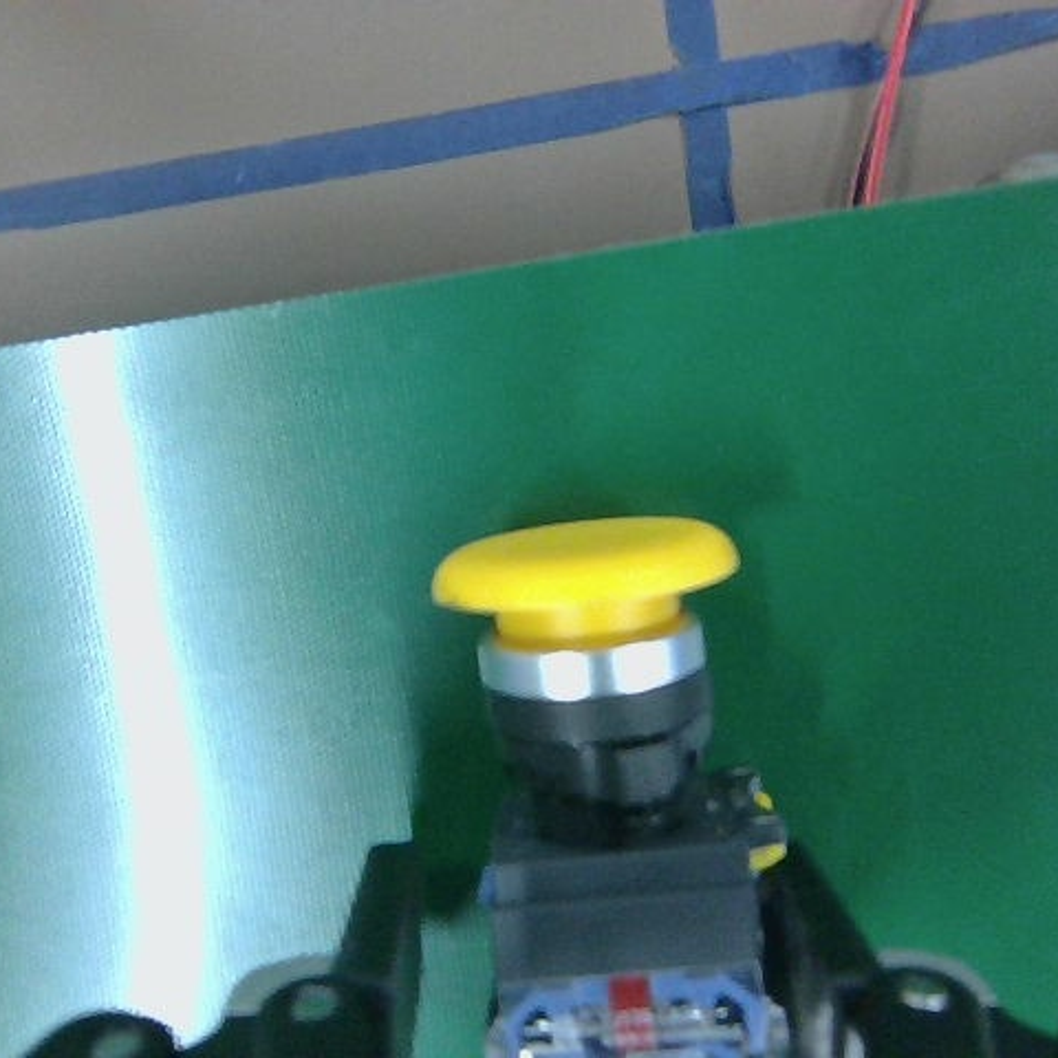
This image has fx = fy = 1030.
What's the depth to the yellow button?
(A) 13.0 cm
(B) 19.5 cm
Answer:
A
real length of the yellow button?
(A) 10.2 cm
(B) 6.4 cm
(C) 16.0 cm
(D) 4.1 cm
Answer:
D
